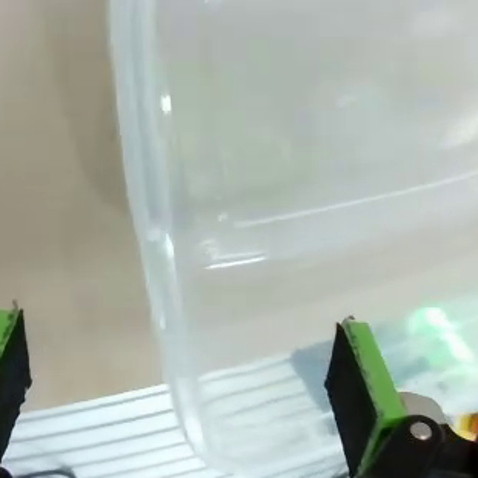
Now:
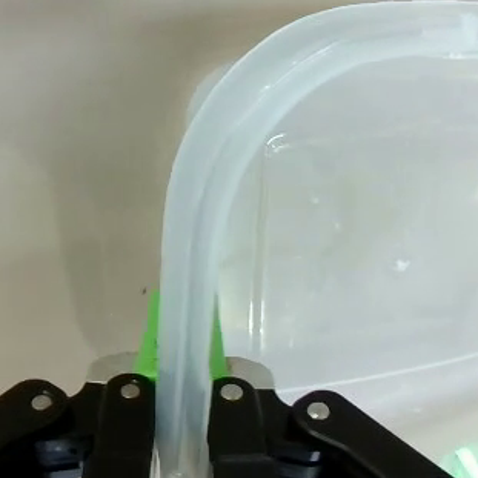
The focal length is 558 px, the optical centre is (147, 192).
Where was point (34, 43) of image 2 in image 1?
out of view
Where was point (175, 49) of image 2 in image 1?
out of view
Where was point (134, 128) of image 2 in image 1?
out of view
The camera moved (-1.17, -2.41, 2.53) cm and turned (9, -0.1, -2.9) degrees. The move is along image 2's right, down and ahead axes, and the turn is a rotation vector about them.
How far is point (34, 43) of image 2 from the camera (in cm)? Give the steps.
Same point in image 1: out of view, so can't triangulate
Depth by eye ≈ 16.5 cm
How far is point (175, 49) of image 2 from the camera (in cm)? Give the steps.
Same point in image 1: out of view, so can't triangulate
Depth by eye ≈ 17.2 cm
